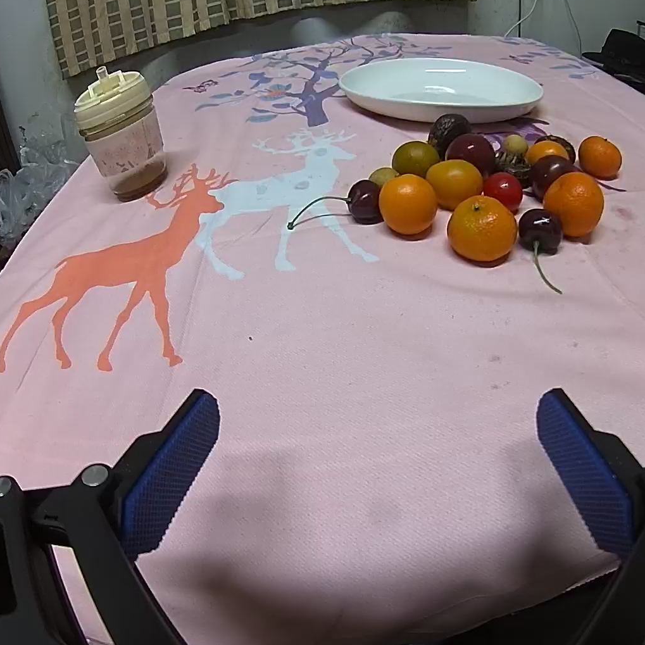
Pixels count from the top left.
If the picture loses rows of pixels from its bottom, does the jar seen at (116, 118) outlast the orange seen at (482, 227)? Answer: Yes
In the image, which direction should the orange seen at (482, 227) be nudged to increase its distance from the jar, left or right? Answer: Right
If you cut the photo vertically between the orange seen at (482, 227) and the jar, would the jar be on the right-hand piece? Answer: No
